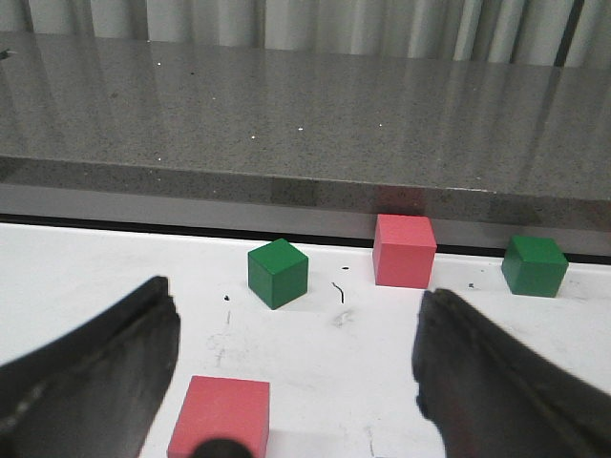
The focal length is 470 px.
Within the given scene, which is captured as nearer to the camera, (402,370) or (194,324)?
(402,370)

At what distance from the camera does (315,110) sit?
760 mm

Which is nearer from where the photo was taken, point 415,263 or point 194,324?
point 194,324

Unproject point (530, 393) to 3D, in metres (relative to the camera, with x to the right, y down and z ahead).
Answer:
(0.035, 0.029, 0.073)

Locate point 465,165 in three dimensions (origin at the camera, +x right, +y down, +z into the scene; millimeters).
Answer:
(204, -55, 604)

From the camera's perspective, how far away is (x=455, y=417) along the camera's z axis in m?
0.095

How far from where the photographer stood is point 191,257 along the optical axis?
56.9 cm

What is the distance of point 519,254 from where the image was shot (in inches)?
20.56

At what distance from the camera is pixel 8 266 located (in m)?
0.543

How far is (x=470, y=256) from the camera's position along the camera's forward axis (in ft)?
1.942

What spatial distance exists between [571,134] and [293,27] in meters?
0.629

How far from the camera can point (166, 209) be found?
0.598m

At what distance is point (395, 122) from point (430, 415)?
2.141 feet

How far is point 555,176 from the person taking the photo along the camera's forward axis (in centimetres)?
58.8

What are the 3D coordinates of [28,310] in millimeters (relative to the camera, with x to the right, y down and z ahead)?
(-286, 106, 486)

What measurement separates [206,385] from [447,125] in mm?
540

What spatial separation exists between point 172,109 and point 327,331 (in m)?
0.445

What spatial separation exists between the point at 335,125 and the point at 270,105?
128 millimetres

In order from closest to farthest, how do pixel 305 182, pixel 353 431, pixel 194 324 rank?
pixel 353 431, pixel 194 324, pixel 305 182

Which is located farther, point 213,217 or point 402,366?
point 213,217

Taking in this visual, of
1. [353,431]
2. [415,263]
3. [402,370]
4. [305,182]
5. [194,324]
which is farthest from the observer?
[305,182]

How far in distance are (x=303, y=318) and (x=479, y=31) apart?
85.6 cm

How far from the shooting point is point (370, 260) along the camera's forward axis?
57.7 cm
